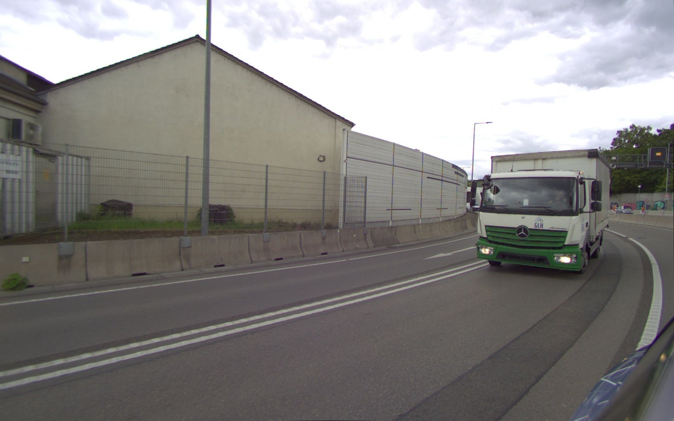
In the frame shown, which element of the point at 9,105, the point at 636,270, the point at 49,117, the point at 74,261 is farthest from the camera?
the point at 49,117

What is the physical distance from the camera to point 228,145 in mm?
16736

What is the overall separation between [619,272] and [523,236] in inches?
96.6

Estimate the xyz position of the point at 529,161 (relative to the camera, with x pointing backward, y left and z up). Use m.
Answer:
(-9.87, -5.57, 1.23)

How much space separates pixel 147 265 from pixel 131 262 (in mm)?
364

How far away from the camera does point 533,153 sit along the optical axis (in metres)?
9.72

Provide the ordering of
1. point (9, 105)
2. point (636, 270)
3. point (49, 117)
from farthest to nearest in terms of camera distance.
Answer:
point (49, 117)
point (9, 105)
point (636, 270)

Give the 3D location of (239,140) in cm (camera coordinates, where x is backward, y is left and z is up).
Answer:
(-1680, 449, 305)

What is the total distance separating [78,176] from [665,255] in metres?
19.9

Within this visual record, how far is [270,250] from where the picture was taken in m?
10.9

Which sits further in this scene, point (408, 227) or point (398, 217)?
point (398, 217)

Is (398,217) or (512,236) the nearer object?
(512,236)

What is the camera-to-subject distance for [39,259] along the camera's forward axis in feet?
23.6

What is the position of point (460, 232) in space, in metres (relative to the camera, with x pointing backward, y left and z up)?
(-22.73, -8.36, -1.62)

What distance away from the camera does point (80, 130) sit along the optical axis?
51.3ft

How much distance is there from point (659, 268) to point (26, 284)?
47.4 ft

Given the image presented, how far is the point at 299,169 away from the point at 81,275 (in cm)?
1098

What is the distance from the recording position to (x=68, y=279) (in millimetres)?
7380

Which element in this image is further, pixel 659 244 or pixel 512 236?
pixel 659 244

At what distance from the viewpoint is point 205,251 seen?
9518mm

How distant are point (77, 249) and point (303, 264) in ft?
17.5

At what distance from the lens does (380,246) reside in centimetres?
1481

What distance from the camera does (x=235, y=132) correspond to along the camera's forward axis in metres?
16.8
